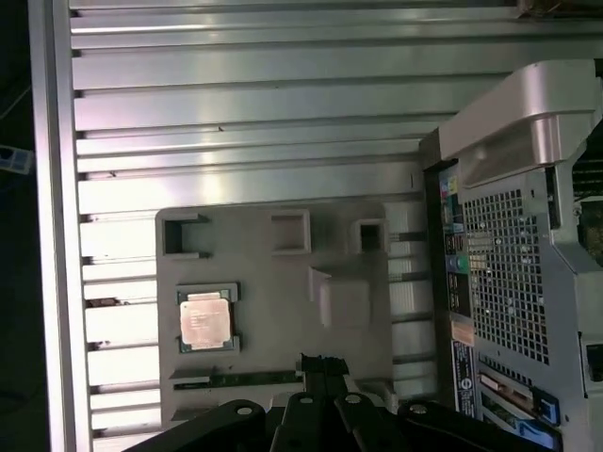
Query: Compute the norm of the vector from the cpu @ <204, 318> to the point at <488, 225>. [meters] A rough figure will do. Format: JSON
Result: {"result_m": 0.25}
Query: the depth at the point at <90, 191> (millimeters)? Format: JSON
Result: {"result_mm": 350}
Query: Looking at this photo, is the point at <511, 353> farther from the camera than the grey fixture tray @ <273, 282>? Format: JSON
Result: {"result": false}
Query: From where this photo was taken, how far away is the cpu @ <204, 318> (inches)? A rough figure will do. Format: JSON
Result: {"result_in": 13}
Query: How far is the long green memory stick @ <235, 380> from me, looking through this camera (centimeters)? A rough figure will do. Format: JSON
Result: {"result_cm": 34}
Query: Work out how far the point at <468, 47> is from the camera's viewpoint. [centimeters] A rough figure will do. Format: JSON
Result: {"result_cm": 38}
